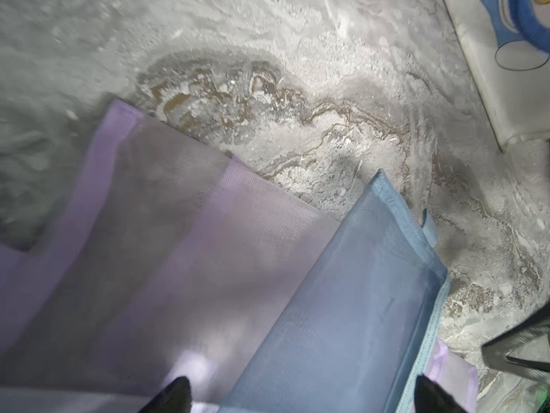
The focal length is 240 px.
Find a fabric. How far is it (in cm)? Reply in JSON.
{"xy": [151, 291], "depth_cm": 11.1}
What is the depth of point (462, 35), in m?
0.215
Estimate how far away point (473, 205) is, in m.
0.262
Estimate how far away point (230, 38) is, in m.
0.119
